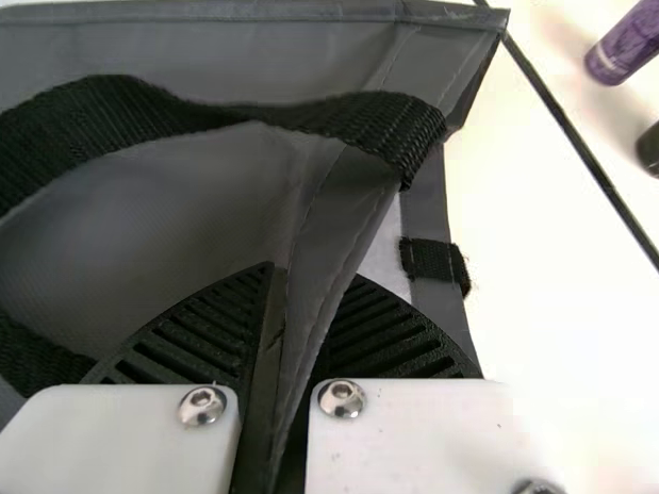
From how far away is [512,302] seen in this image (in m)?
0.378

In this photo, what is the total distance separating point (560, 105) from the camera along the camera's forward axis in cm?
47.3

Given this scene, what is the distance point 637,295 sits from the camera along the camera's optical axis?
41.0cm

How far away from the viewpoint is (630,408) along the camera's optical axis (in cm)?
36.9

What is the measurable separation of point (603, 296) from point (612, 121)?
222 millimetres

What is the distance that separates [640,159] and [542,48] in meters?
0.173

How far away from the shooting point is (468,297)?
0.370 metres

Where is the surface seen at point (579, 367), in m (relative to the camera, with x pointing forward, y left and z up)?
(0.371, -0.223, -0.108)

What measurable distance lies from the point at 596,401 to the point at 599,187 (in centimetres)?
22.3

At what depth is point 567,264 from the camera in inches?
15.91

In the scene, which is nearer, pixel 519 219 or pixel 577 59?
pixel 519 219

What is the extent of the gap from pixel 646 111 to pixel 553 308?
0.308m

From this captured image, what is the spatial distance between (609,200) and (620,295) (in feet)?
0.343

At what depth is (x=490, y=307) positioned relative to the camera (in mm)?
371

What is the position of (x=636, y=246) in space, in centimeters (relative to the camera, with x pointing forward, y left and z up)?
(43.0, -31.8, 0.1)

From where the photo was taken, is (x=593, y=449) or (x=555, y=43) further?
(x=555, y=43)

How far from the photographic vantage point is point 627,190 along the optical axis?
45.3cm

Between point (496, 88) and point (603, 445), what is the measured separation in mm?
364

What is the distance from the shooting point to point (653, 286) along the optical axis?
1.369 ft

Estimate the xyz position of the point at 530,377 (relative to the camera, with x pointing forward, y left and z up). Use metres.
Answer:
(0.358, -0.173, -0.112)
